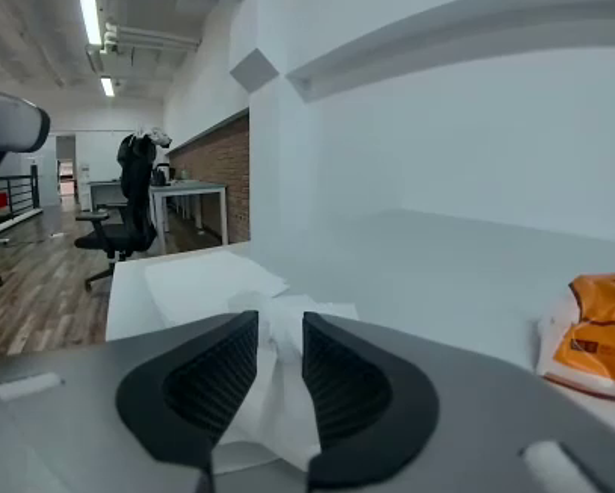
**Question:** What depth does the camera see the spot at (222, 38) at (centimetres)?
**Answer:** 170.5 centimetres

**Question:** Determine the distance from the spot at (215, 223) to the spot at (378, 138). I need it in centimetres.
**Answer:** 245.2 centimetres

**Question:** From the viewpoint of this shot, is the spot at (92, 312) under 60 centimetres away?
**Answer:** Nope

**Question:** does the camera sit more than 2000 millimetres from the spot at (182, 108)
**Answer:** Yep

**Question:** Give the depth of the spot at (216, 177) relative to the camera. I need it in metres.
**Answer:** 2.655 metres

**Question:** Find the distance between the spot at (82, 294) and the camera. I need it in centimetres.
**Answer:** 143.8 centimetres

